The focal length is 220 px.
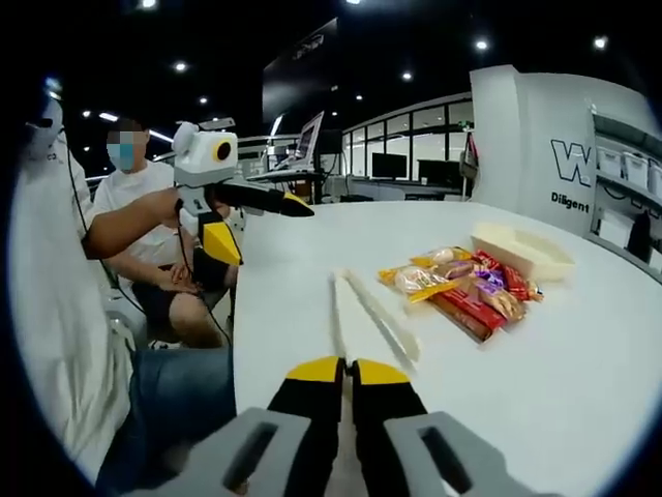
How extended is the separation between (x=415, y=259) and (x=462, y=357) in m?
0.169

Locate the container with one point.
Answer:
(522, 251)

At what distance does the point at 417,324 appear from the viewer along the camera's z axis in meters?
0.163

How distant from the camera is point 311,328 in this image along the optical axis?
16.2cm

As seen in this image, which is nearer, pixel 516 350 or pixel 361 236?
pixel 516 350

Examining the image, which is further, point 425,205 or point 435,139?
point 435,139

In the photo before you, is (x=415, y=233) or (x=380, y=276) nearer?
(x=380, y=276)

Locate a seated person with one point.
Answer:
(155, 249)

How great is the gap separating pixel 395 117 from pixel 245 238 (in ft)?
16.135

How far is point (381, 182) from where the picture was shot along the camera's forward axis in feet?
8.376

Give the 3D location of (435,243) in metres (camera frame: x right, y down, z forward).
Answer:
(0.159, -0.027, 0.354)

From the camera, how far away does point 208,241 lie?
0.165 meters

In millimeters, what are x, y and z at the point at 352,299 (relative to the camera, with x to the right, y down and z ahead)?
(7, 37, 196)

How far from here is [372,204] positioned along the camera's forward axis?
0.765 meters

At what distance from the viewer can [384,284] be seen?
0.227m

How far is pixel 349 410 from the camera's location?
0.315ft

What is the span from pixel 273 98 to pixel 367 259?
39.44 inches

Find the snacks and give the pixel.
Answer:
(460, 282)

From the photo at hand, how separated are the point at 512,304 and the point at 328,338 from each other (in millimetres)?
167

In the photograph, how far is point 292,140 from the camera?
496.8cm
